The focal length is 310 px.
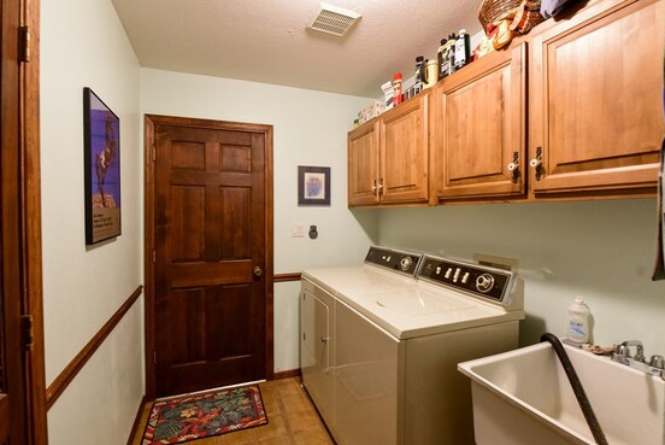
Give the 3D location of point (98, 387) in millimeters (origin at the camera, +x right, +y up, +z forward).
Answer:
(-1021, -716, 1347)

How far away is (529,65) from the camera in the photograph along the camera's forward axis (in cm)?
117

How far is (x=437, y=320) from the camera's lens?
52.2 inches

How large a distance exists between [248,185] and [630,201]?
2254 millimetres

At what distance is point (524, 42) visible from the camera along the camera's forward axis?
1.18 metres

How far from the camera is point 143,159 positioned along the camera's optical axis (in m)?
2.23

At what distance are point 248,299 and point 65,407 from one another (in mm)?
1529

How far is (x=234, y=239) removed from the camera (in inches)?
97.7

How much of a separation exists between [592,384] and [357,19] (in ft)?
6.38

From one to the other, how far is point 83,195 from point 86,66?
1.69ft

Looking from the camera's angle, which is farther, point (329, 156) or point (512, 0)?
point (329, 156)

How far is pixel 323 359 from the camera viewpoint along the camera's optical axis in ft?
6.74

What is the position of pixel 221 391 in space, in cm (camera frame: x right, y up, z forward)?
(-88, -133, 246)

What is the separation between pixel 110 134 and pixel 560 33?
194 centimetres

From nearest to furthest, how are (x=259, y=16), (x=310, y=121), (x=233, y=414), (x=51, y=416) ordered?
1. (x=51, y=416)
2. (x=259, y=16)
3. (x=233, y=414)
4. (x=310, y=121)

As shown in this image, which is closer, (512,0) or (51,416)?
(51,416)

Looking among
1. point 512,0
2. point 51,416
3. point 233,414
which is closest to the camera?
point 51,416

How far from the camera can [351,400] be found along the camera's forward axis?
5.38 feet

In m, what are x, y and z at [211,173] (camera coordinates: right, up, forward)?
(-0.95, 0.39, 2.40)

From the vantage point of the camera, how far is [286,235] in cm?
263

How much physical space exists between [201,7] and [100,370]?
5.94ft

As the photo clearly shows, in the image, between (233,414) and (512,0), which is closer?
(512,0)

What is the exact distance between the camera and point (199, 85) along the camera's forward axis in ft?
7.73
